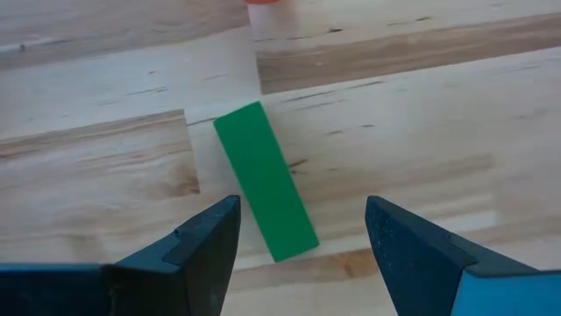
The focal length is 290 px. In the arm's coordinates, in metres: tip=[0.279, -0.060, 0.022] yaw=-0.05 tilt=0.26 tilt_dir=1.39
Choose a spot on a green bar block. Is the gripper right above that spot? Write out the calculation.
Green bar block: at (266, 183)
Where the gripper would land: (302, 195)
Gap right in the picture ≈ -0.016 m
Gap up in the picture ≈ 0.006 m
Picture right, in the arm's axes = (cos(yaw), sin(yaw)) = (cos(-0.05), sin(-0.05)) = (0.999, -0.050)
Picture up, in the arm's axes = (-sin(yaw), cos(yaw)) = (0.050, 0.999)
Move = gap right * picture right + gap up * picture up = -0.016 * (0.999, -0.050) + 0.006 * (0.050, 0.999) = (-0.016, 0.007) m
Target = tip + move = (0.279, -0.060) + (-0.016, 0.007) = (0.263, -0.053) m
Length of the move = sqrt((-0.016)^2 + 0.007^2) = 0.017 m
Lined up (within 0.02 m)? 0.017 < 0.02, so yes
